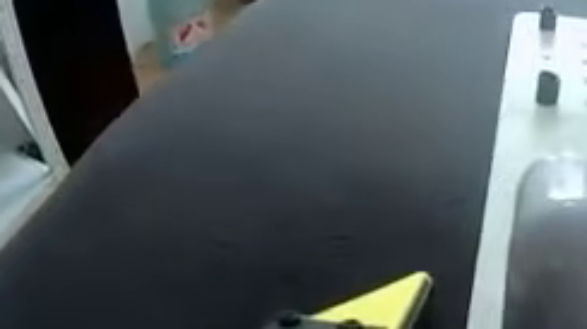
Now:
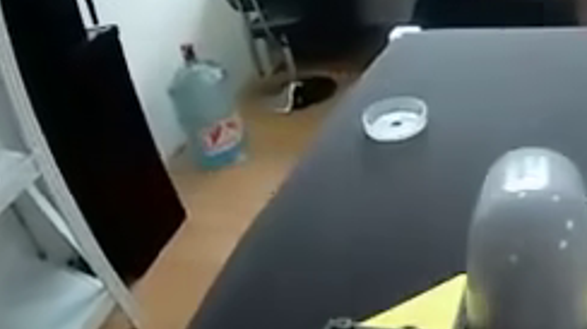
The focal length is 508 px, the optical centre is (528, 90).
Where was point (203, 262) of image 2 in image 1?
hidden
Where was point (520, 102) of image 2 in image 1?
out of view
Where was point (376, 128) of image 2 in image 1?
out of view
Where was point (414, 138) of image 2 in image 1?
out of view
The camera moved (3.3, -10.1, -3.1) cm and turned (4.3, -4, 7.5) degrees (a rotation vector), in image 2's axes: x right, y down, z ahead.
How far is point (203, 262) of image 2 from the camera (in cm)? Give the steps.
Match in image 1: hidden, so can't triangulate
Depth ≈ 124.9 cm
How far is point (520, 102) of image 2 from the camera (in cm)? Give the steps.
Match in image 1: out of view, so can't triangulate
Depth ≈ 49.8 cm
